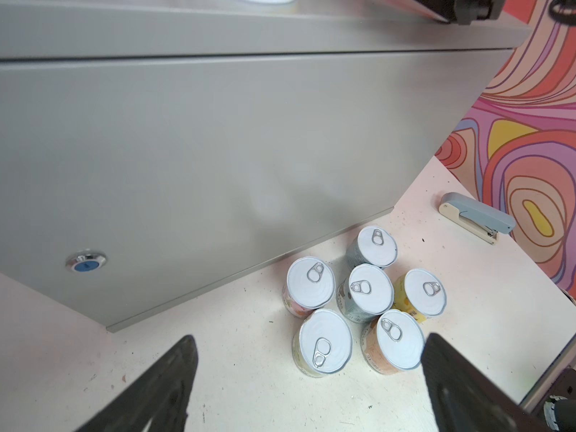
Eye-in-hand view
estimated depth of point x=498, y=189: 60 centimeters
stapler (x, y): x=475, y=217
